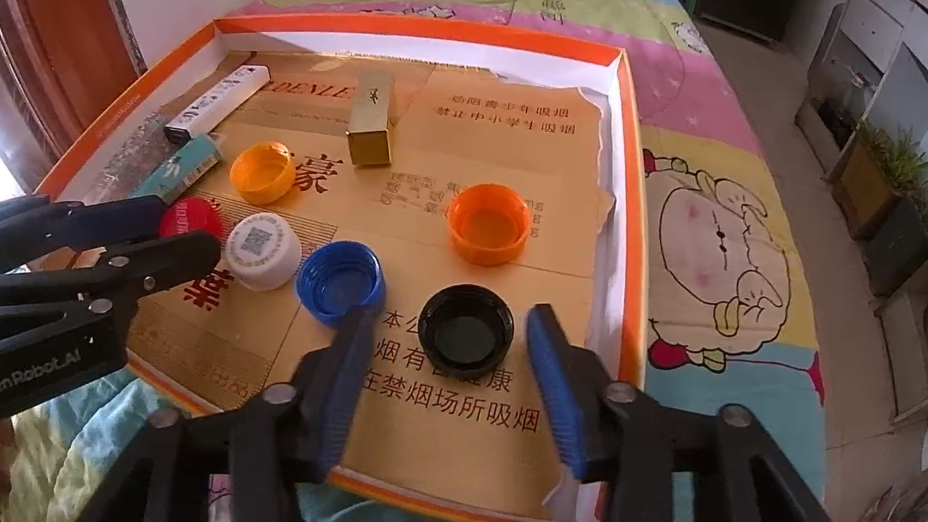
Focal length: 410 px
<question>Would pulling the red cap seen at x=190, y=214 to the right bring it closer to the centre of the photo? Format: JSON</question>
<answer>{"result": "yes"}</answer>
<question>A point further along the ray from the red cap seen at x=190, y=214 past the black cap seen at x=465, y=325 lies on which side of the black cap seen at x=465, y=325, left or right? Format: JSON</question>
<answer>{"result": "right"}</answer>
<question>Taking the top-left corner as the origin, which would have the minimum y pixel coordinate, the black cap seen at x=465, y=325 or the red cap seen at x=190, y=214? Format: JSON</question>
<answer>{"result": "the red cap"}</answer>
